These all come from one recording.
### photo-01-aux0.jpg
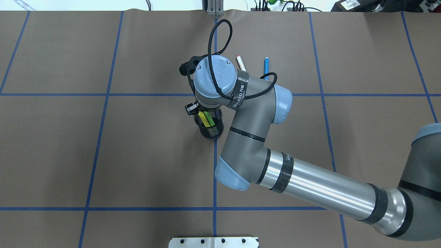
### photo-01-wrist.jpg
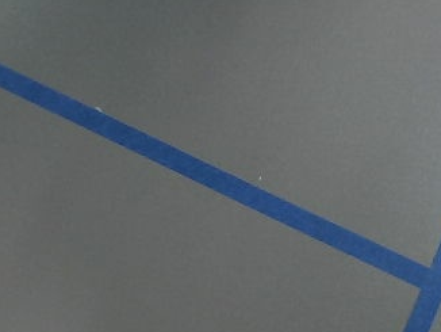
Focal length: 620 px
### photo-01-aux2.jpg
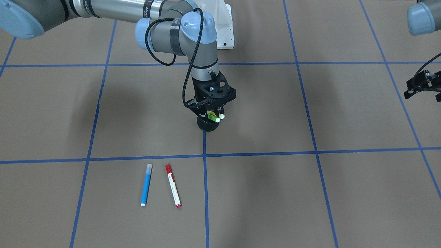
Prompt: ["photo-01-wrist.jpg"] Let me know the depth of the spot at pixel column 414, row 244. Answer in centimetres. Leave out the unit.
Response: 27.0

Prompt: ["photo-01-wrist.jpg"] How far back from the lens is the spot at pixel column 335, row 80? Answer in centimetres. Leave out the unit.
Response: 29.6

